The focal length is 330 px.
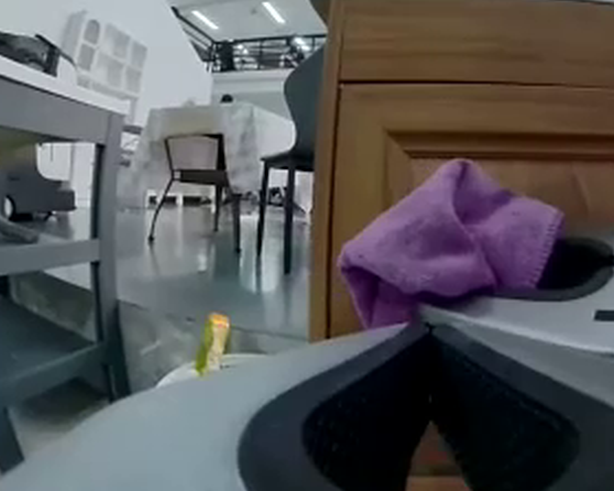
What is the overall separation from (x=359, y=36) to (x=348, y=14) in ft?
0.069

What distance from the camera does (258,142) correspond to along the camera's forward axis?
1.476 m

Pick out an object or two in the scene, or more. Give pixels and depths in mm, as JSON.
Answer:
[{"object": "purple cloth", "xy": [450, 243], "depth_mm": 133}]

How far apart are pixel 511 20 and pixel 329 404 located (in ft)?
0.801

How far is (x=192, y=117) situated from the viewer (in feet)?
5.093

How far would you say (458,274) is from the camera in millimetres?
130

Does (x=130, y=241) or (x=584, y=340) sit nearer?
(x=584, y=340)

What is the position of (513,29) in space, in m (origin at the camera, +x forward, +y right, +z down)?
(0.163, 0.134, -0.146)

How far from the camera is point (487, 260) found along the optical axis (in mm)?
137

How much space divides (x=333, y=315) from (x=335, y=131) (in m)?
0.128

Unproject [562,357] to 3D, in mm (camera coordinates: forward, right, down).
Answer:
(69, 61, 33)

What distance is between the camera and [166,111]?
1.625 metres

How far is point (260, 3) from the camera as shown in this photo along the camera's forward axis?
5771 millimetres

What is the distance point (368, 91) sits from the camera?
0.210 m

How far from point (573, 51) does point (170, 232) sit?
2.186 m

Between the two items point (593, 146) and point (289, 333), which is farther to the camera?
point (289, 333)

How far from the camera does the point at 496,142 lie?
185mm

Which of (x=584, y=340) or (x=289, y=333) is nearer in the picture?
(x=584, y=340)
